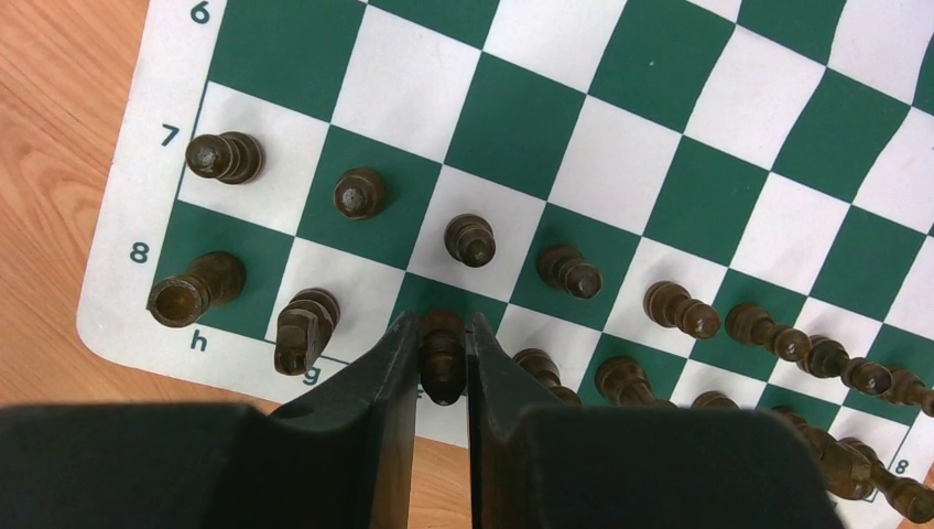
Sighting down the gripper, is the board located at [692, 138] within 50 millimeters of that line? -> no
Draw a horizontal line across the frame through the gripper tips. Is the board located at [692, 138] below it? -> no
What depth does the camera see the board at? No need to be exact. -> approximately 161 millimeters
